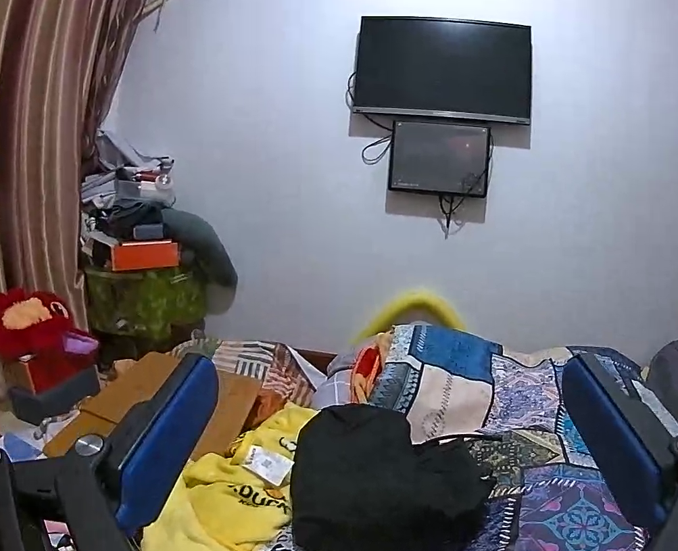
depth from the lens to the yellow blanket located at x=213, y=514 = 1.5 ft.
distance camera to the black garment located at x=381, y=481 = 1.6 ft.
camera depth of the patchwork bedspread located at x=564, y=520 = 1.4 ft.
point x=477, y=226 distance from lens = 5.2 ft.
